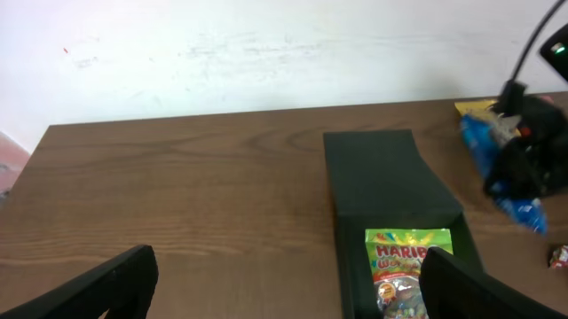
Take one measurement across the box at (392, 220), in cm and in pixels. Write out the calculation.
True size ~ 20.6 cm
Endpoints: (334, 227), (462, 213)
Size in the image = sqrt((462 - 334)**2 + (227 - 213)**2) = 129 px
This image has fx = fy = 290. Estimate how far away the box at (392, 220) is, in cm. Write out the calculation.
Depth = focal length * true size / size in the image = 290 * 20.6 / 129 = 46.3 cm
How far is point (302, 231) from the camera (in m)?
0.532
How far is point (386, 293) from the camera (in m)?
0.442
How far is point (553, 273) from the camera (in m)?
0.470
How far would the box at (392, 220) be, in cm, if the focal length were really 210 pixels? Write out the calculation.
Depth = focal length * true size / size in the image = 210 * 20.6 / 129 = 33.5 cm
